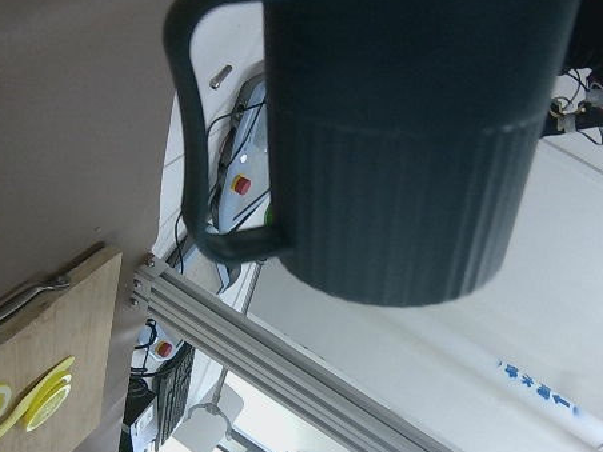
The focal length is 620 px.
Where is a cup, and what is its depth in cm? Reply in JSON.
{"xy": [416, 132], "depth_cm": 14.6}
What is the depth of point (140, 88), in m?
0.477
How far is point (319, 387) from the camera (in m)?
0.622
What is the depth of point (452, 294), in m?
0.180
